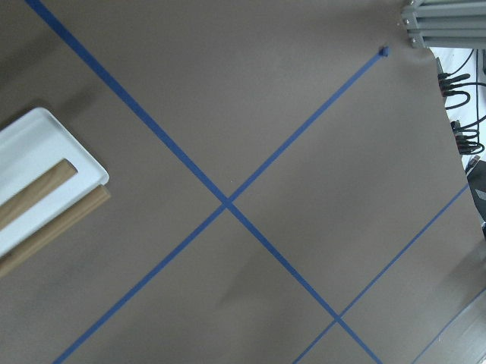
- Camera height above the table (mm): 411
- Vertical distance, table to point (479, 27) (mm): 103
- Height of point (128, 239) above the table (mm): 0
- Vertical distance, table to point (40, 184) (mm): 133
